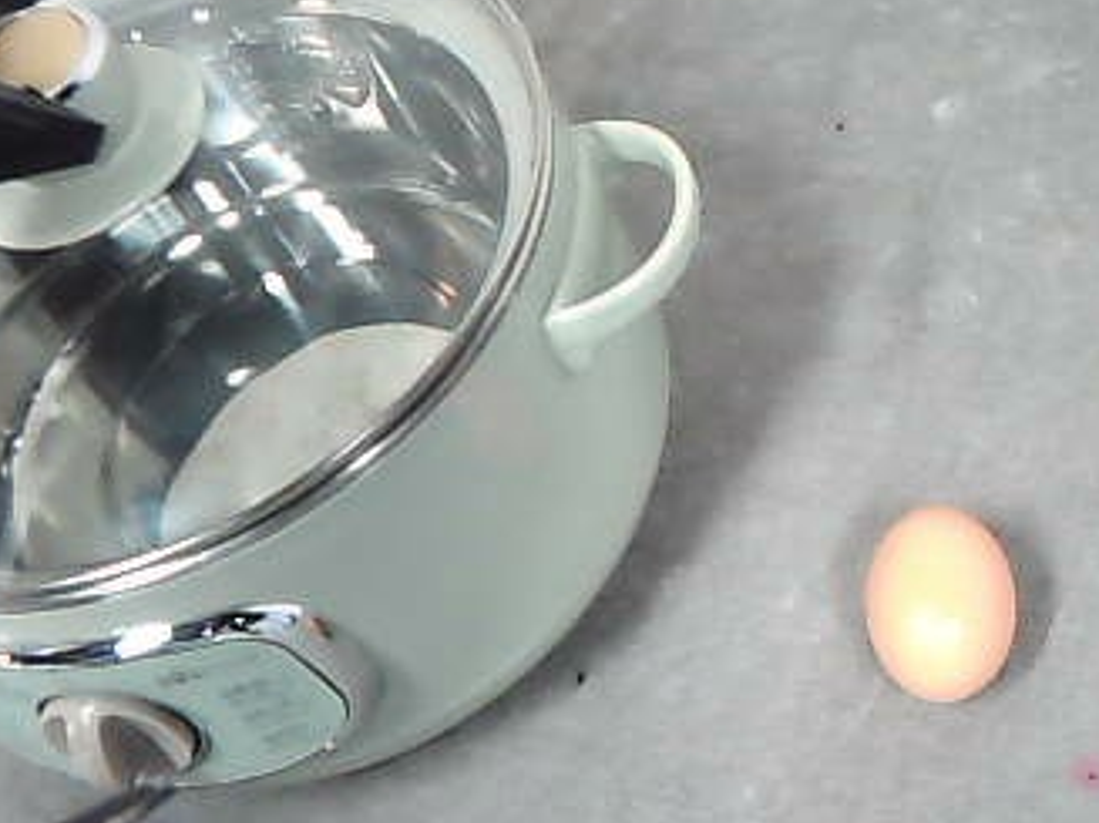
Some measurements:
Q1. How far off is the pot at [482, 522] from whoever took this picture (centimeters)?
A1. 39.7 centimeters

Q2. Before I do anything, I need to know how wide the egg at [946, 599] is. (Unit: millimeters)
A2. 44 millimeters

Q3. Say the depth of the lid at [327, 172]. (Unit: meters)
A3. 0.480 meters

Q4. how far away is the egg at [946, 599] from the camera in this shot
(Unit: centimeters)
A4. 41.7 centimeters

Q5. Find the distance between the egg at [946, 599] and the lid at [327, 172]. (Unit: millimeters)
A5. 238 millimeters

